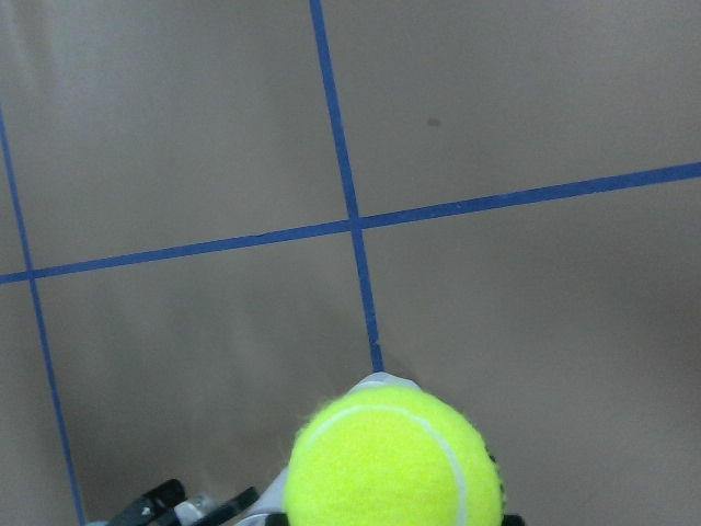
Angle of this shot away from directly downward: 22°
